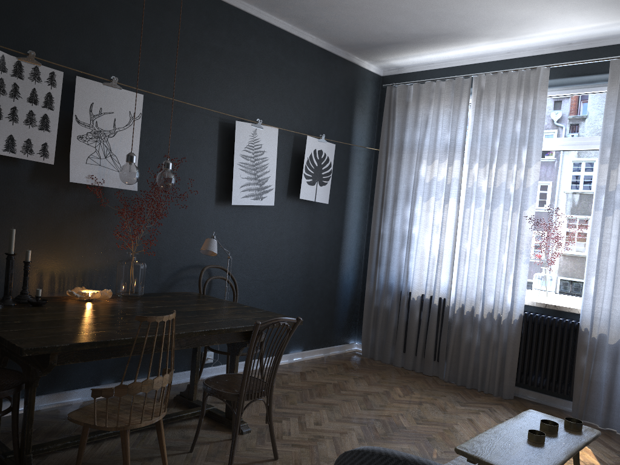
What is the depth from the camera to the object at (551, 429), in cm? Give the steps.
Edges: (527, 437), (582, 422)
Physical size parallel to the image plane ~ 23.5 cm
Size in pixels = sqrt((582 - 527)**2 + (437 - 422)**2) = 57 px
Focal length ~ 540 px
Distance = focal length * physical size / size in pixels = 540 * 23.5 / 57 = 222.6 cm
